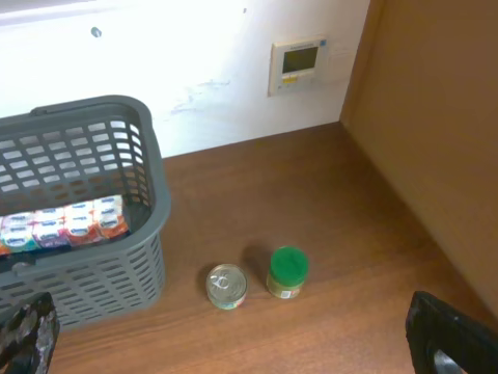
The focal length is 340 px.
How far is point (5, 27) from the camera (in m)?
0.55
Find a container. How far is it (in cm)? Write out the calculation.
Position in the image: (289, 261)
Edge pixels: (282, 298), (293, 247)
Apparent size = sqrt((293 - 282)^2 + (298 - 247)^2) = 52 px
Physical size: about 9.6 cm
Depth = focal length * physical size / apparent size = 340 * 9.6 / 52 = 62.8 cm
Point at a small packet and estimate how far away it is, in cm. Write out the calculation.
Position in the image: (49, 234)
Edge pixels: (34, 237), (64, 232)
Apparent size = sqrt((64 - 34)^2 + (237 - 232)^2) = 30 px
Physical size: about 5.3 cm
Depth = focal length * physical size / apparent size = 340 * 5.3 / 30 = 60.1 cm
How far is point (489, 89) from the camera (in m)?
0.52
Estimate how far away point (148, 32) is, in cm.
61.8
